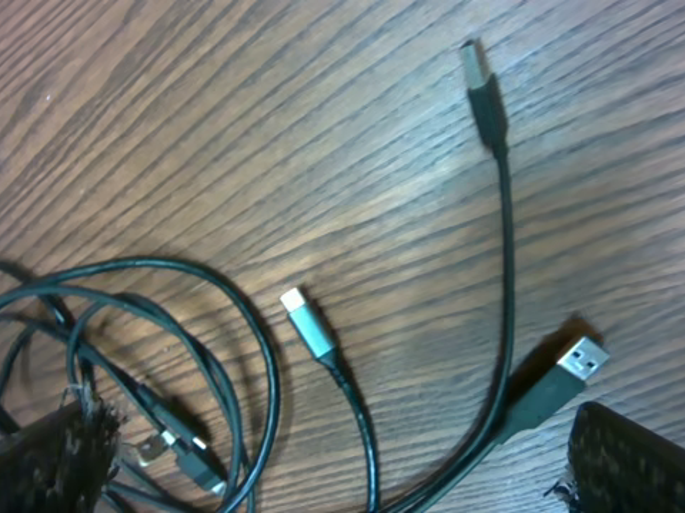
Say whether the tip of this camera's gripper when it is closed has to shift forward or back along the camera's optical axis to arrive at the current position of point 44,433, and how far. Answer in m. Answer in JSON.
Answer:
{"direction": "back", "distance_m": 0.019}

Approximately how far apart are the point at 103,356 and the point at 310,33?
17.3 centimetres

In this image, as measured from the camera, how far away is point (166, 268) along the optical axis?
7.85 inches

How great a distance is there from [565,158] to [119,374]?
0.208 m

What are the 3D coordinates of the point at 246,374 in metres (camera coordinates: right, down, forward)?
(-0.041, 0.051, 0.200)

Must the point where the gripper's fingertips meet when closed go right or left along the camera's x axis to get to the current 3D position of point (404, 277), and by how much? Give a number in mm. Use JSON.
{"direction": "right", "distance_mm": 22}

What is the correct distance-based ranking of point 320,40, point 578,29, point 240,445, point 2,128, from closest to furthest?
point 578,29 → point 320,40 → point 240,445 → point 2,128

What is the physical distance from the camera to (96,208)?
21.2cm

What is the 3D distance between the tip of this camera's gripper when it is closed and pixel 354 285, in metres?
0.086

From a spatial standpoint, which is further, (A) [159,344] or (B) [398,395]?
(A) [159,344]

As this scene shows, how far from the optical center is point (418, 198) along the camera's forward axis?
0.165 metres

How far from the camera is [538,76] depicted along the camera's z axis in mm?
147

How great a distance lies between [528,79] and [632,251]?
6.5cm

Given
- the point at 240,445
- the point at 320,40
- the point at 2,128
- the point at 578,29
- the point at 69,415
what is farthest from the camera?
the point at 2,128

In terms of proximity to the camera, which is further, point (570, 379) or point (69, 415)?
point (570, 379)

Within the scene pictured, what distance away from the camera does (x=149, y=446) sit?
0.734 feet

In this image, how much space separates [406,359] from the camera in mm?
176

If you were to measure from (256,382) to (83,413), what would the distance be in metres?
0.118

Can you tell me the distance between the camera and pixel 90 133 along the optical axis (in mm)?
207

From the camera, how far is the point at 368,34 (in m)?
0.162

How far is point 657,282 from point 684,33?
0.075 metres

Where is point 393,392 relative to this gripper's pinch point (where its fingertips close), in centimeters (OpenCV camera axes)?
(1.9, 1.9, 8.5)

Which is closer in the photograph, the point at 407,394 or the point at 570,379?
the point at 570,379

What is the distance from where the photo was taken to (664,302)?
146 mm

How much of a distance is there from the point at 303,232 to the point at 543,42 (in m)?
0.105

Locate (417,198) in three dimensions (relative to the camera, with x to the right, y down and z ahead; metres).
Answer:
(0.027, -0.021, 0.166)

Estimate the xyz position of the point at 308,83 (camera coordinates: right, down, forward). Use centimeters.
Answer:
(-1.2, -6.4, 17.2)
